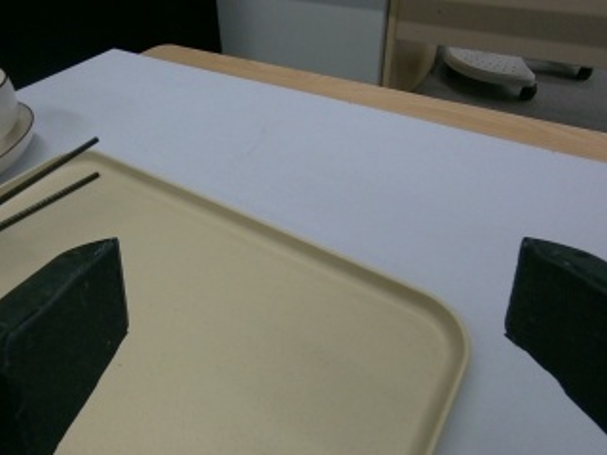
From the camera's point of view, is pixel (473,385) or pixel (257,198) farther away? Answer in JSON.
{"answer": "pixel (257,198)"}
Please tell me the depth of pixel (543,114) as seen from the camera. I need it in mm. Answer in JSON.
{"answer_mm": 1564}
How far back from the lens is pixel (42,237)? I need it in mm. Answer in JSON.
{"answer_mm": 300}
